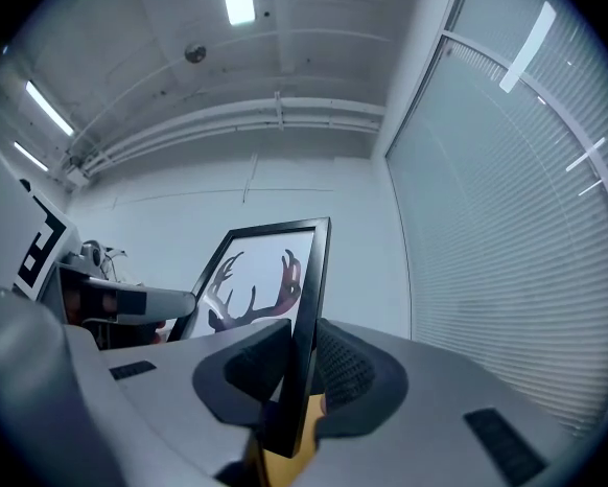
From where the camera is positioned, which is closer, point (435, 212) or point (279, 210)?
point (435, 212)

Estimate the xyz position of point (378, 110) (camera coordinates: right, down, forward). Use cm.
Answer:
(74.5, -131.2, 119.4)

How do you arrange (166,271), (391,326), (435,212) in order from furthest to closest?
1. (166,271)
2. (391,326)
3. (435,212)

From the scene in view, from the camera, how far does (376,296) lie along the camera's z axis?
1253 mm

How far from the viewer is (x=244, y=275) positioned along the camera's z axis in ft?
0.487

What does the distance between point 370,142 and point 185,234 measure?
2.364m

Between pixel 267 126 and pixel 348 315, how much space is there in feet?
6.479

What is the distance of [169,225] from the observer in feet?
4.847

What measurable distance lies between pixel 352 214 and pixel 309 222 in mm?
1415

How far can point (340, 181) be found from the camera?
5.232 feet

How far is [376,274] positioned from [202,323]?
1403 millimetres

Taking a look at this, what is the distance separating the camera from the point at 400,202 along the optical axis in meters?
1.171

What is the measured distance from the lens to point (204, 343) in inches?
2.64

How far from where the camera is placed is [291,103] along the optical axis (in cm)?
119.0

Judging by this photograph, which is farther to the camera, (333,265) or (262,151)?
(262,151)

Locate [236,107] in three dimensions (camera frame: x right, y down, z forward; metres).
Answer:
(-0.661, -1.341, 1.186)

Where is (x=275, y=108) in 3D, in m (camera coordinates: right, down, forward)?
(-0.274, -1.304, 1.226)

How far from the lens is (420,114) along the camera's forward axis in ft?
2.476

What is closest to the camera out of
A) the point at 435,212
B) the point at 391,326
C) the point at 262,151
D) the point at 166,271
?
the point at 435,212

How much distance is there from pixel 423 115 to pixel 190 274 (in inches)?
91.21

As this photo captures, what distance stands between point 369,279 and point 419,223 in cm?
61.6

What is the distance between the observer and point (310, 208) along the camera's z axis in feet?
4.990

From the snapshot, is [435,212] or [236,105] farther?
[236,105]
